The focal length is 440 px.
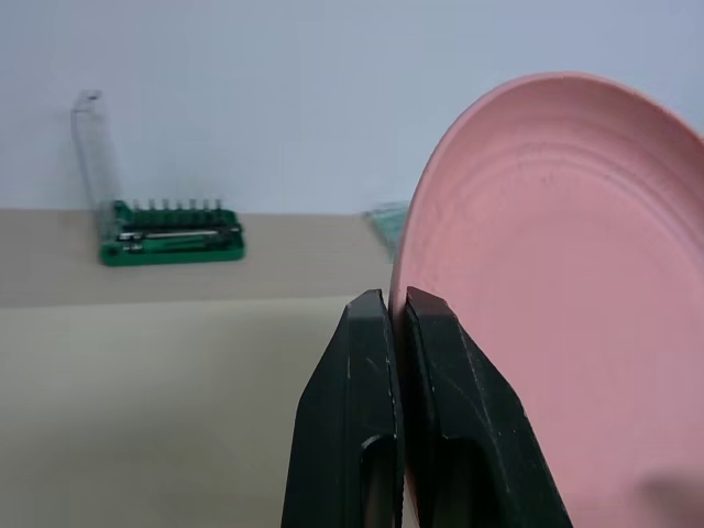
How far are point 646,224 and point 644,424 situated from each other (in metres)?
0.080

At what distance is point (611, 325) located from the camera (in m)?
0.151

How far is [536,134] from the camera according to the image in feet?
0.502

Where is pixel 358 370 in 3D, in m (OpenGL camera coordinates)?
(0.001, -0.016, -0.067)

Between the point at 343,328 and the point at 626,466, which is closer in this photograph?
the point at 343,328

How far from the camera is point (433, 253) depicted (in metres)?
0.124

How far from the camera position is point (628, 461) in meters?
0.133

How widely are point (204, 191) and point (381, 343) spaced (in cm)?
54.3

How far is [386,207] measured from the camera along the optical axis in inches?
26.00

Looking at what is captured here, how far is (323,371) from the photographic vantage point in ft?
0.227

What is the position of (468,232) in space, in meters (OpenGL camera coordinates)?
(0.035, 0.010, -0.134)

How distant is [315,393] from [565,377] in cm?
9.9

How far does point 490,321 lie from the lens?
0.421 feet

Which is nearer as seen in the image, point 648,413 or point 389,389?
point 389,389

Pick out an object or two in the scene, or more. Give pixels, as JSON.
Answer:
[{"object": "clear lid", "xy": [97, 160]}]

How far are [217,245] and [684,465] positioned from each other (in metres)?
0.452

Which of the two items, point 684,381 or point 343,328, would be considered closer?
point 343,328

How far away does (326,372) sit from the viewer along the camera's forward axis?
0.069 metres
